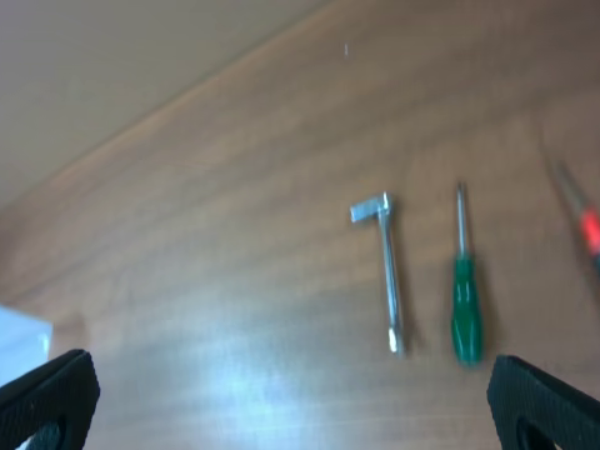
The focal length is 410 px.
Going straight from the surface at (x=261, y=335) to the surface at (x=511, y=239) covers 21.4 cm.
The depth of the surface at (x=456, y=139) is 33.9 cm.
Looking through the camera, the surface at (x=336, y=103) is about 43.4 cm away.
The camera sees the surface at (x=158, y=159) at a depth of 57.8 cm.
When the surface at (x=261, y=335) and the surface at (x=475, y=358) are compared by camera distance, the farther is the surface at (x=261, y=335).
